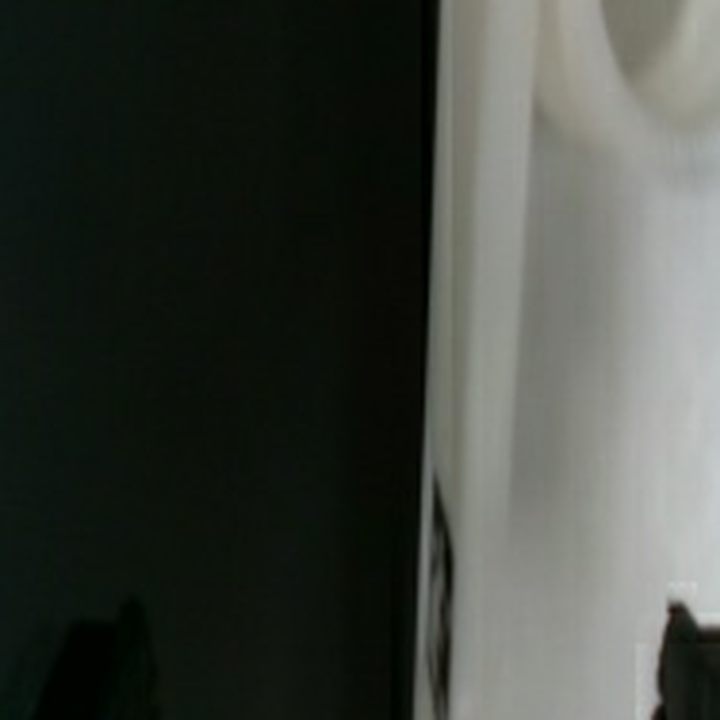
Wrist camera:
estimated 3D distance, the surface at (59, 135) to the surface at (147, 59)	2.1 centimetres
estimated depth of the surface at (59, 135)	12.6 centimetres
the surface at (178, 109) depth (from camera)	12.6 centimetres
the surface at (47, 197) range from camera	12.8 centimetres
